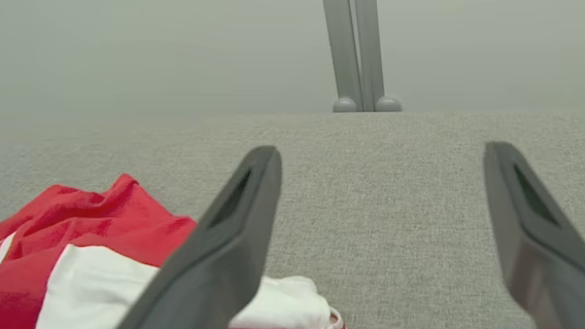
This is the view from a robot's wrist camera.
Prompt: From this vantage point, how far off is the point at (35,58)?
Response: 36.3 inches or so.

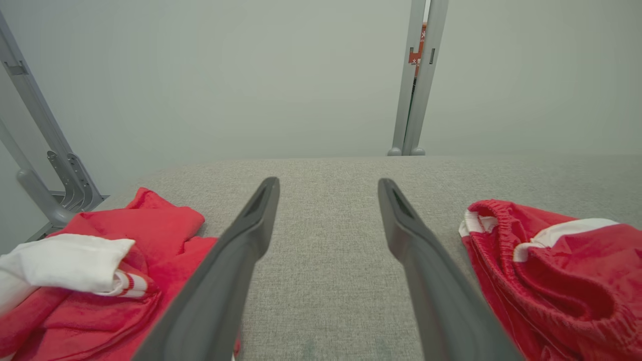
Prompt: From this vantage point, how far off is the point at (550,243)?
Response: 7.1 inches or so.

